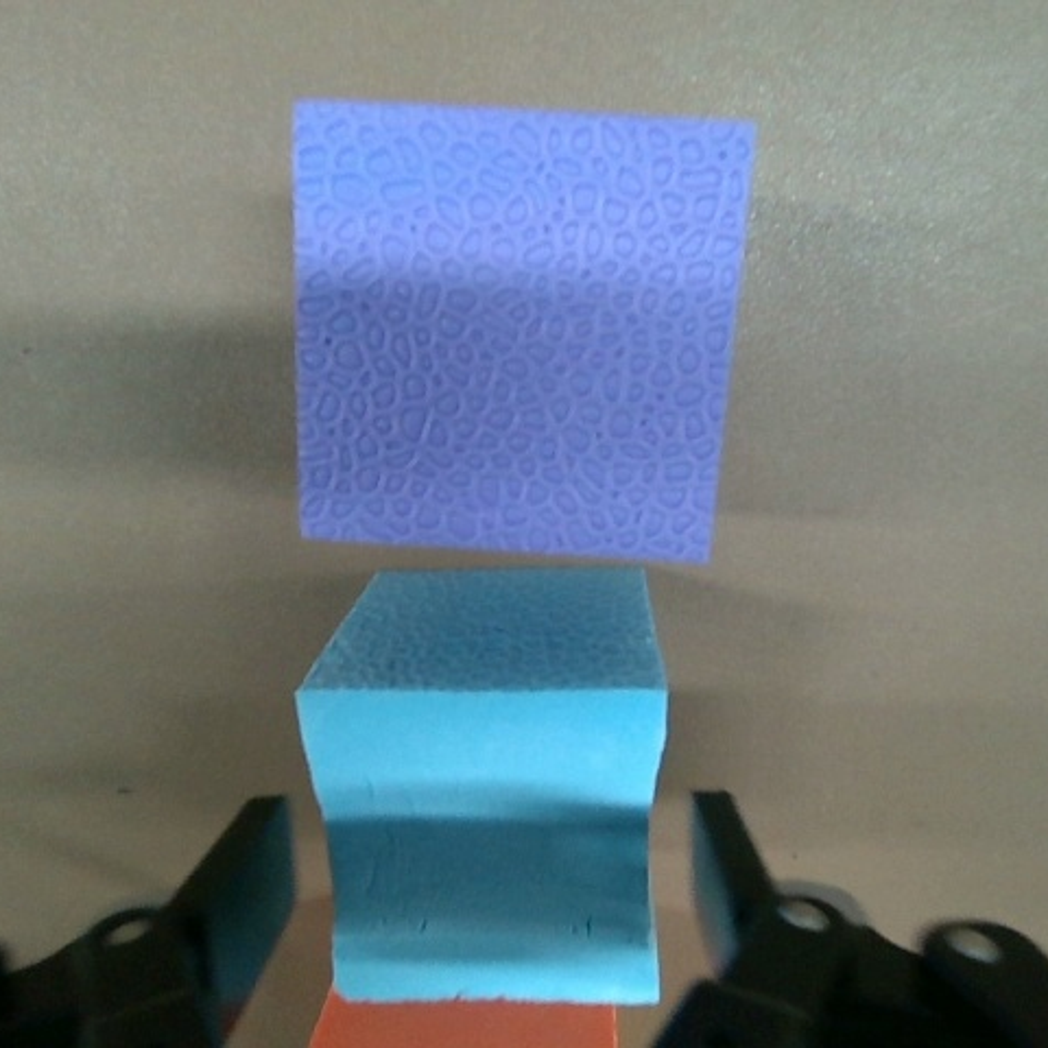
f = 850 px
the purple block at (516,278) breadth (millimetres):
57
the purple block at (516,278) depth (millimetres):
109
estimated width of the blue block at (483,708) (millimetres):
52
